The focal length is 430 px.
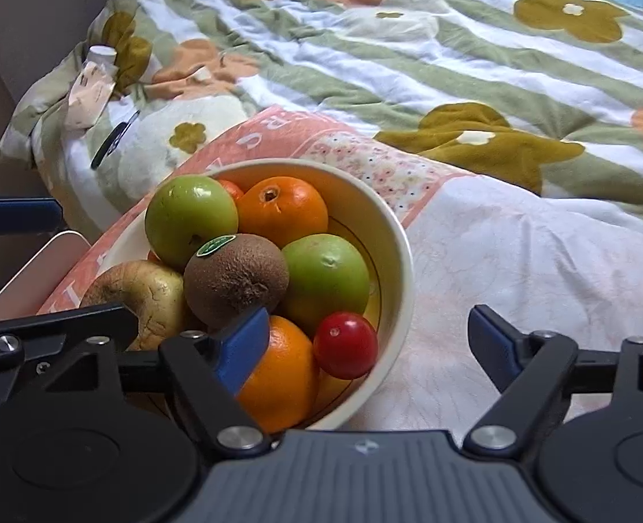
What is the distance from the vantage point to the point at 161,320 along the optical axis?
19.6 centimetres

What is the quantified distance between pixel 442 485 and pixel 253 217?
209 mm

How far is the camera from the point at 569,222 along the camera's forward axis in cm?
25.4

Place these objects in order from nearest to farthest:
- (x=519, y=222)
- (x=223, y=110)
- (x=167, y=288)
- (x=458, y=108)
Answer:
(x=167, y=288) → (x=519, y=222) → (x=458, y=108) → (x=223, y=110)

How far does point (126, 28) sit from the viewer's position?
2.851 ft

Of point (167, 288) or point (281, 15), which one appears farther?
point (281, 15)

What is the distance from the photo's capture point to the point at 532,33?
0.708 m

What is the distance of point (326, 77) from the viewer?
0.752 meters

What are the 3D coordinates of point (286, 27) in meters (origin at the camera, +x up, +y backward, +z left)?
(0.543, -0.904, 0.092)

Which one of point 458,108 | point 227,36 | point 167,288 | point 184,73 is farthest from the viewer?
point 227,36

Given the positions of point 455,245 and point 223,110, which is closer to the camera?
point 455,245

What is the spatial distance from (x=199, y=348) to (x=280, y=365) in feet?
0.273

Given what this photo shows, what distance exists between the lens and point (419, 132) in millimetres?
610

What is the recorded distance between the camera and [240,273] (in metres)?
0.178

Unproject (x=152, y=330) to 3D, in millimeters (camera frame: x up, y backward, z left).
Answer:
(-34, -193, 81)

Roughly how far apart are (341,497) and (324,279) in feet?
0.527

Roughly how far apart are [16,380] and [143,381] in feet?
0.142

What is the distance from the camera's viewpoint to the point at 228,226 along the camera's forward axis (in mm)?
225

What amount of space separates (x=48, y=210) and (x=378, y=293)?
18.0 cm

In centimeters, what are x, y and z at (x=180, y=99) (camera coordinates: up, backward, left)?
(30.8, -77.1, 28.2)

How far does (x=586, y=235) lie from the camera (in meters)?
0.243

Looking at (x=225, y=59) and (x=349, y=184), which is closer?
(x=349, y=184)

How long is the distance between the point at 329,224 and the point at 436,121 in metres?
0.428
